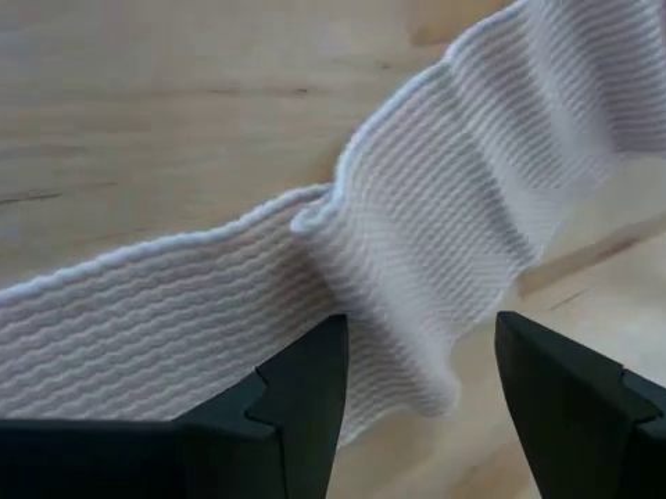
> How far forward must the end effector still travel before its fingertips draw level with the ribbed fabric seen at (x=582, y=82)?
6.2 cm.
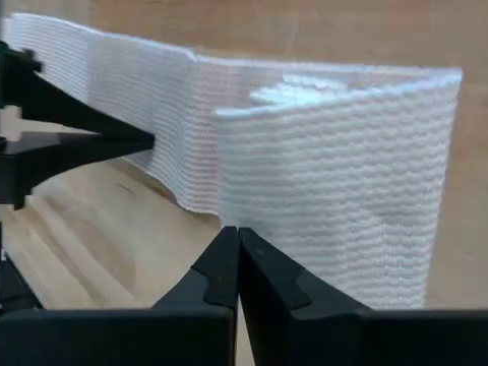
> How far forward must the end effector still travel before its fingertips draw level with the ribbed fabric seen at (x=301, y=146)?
1.0 cm.
